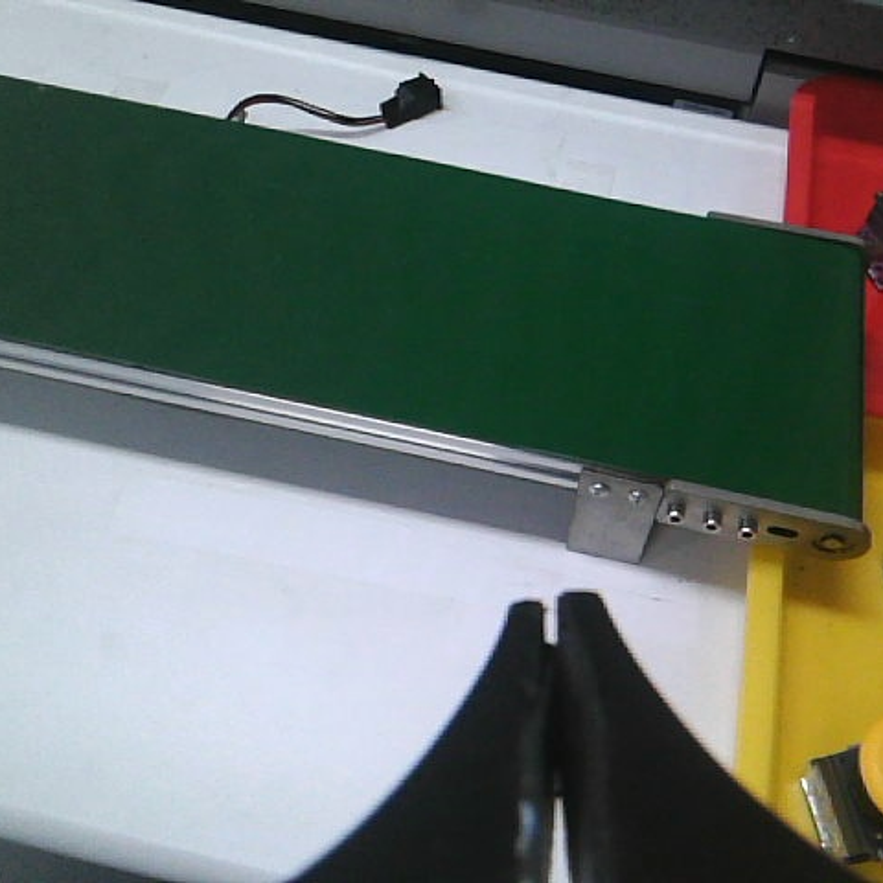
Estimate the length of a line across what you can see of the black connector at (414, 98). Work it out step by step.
True size ~ 3.9 cm
Edges: (382, 113), (439, 87)
Size in pixels = sqrt((439 - 382)**2 + (113 - 87)**2) = 63 px
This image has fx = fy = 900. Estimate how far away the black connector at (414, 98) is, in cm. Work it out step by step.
Distance from the camera = focal length * true size / size in pixels = 900 * 3.9 / 63 = 55.7 cm
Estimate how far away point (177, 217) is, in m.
0.406
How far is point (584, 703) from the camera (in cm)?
8.6
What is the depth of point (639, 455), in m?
0.355
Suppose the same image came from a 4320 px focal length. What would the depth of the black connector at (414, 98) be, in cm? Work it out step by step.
Distance from the camera = focal length * true size / size in pixels = 4320 * 3.9 / 63 = 267.4 cm
